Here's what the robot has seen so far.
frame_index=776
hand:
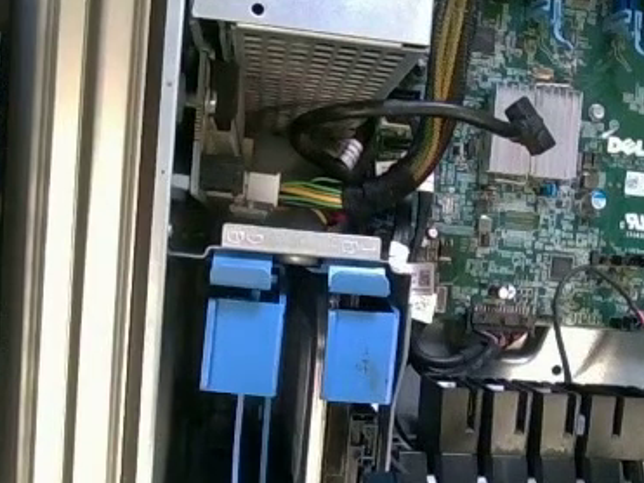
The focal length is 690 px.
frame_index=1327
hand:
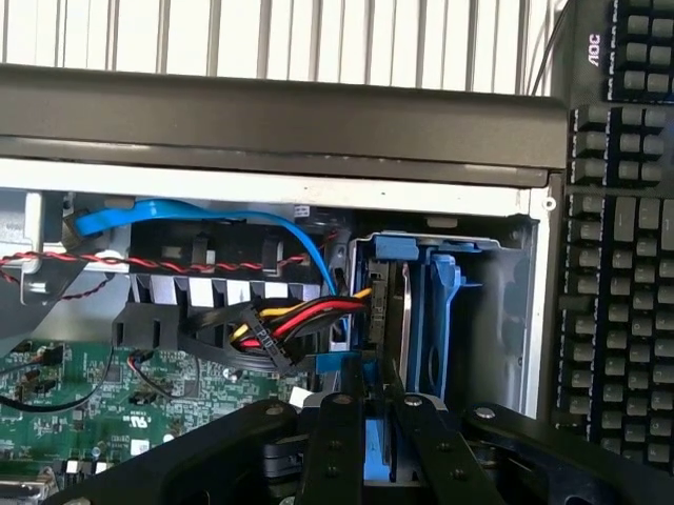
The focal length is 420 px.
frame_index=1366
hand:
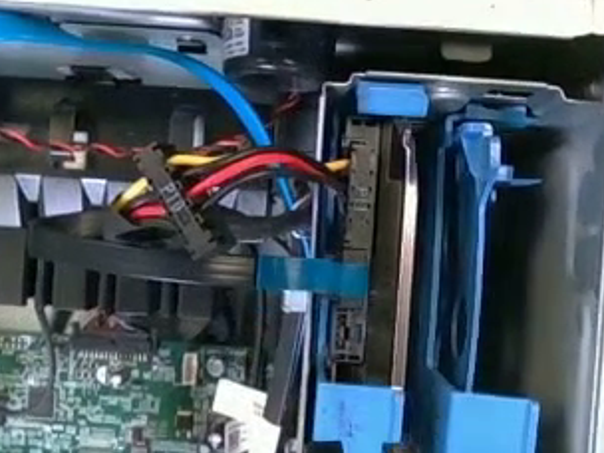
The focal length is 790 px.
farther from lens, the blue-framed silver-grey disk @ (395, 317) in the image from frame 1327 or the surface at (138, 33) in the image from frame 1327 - The surface at (138, 33) in the image from frame 1327.
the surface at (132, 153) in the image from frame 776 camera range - 33 cm.
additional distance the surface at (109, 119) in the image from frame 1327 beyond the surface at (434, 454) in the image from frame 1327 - 7 cm.
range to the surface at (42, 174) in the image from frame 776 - 33 cm.
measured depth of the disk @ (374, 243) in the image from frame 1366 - 20 cm.
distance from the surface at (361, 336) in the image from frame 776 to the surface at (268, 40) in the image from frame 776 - 9 cm.
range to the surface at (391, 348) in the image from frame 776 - 19 cm.
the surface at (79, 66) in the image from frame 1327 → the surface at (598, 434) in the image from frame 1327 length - 48 cm.
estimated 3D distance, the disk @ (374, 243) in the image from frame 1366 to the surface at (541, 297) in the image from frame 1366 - 7 cm.
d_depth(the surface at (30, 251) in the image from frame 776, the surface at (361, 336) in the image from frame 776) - 14 cm.
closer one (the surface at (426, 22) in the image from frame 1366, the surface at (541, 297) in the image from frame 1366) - The surface at (426, 22) in the image from frame 1366.
